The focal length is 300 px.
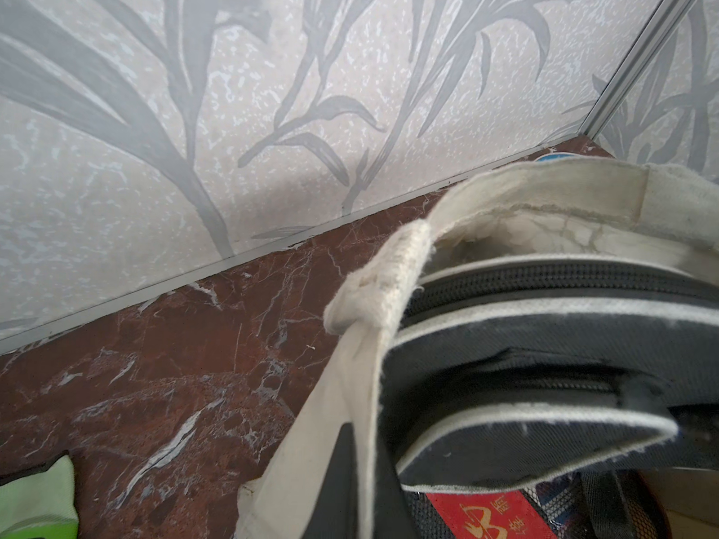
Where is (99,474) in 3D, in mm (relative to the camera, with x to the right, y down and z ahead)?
(-263, 194, 308)

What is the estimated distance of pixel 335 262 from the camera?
17.99 inches

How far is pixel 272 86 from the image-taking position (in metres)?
0.331

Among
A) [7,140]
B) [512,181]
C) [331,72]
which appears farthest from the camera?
[331,72]

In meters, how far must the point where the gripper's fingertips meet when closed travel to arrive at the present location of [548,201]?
0.141

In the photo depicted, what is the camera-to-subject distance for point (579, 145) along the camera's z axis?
25.37 inches

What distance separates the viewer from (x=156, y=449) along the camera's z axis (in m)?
0.320

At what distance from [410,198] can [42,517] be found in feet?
1.881

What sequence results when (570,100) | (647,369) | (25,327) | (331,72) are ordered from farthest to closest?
(570,100) → (25,327) → (331,72) → (647,369)

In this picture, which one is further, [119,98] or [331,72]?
[331,72]

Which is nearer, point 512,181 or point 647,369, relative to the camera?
point 647,369

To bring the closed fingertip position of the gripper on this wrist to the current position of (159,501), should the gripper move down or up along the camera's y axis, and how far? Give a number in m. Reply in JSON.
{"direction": "down", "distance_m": 0.163}

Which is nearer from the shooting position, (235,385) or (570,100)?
(235,385)

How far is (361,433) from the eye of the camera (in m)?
0.076

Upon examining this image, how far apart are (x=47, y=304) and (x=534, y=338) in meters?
0.540

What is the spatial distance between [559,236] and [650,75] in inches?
27.65

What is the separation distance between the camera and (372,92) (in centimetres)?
39.4

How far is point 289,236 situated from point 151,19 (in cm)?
27.5

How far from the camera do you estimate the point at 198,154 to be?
34.6 centimetres

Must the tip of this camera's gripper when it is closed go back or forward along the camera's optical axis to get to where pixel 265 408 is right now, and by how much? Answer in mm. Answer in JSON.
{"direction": "forward", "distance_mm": 246}

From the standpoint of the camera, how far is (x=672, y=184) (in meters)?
0.142

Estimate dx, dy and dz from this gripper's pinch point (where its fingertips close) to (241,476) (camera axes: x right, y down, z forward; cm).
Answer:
(-12.1, 14.7, 21.4)

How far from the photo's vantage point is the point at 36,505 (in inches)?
11.28

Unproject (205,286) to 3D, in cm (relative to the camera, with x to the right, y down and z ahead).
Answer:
(-21.6, 2.2, 42.4)

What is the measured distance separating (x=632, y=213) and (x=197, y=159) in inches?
15.40

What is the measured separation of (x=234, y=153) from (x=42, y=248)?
0.231m

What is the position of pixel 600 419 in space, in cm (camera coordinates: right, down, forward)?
(6.9, 4.0, 8.6)
